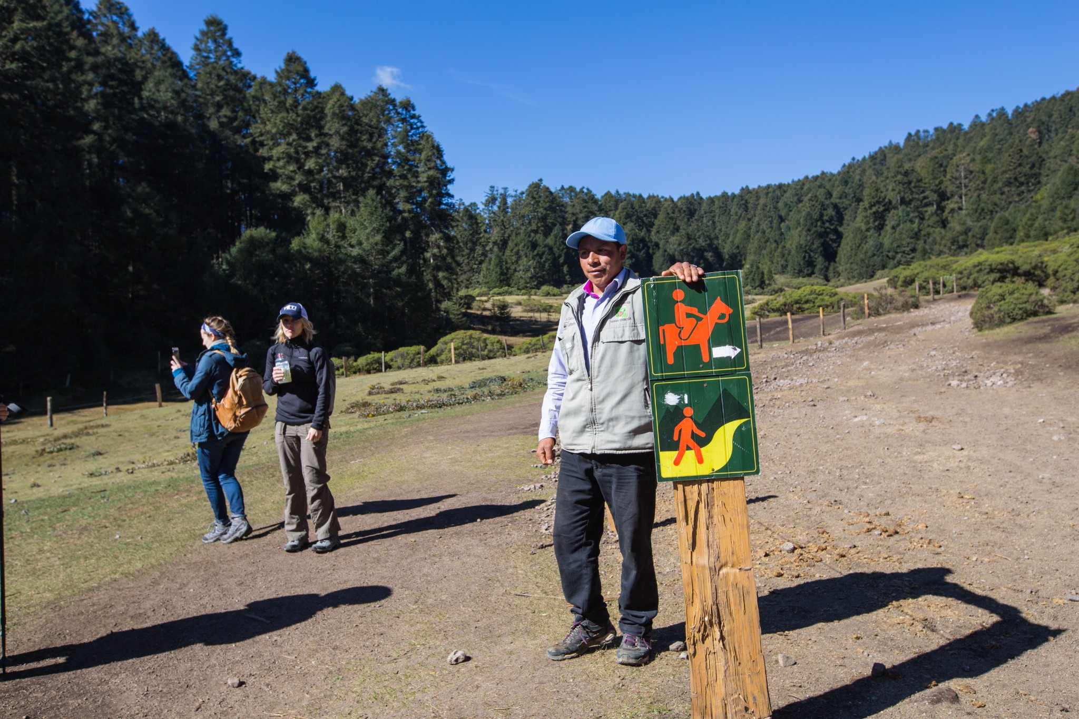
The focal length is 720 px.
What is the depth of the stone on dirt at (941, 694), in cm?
302.1
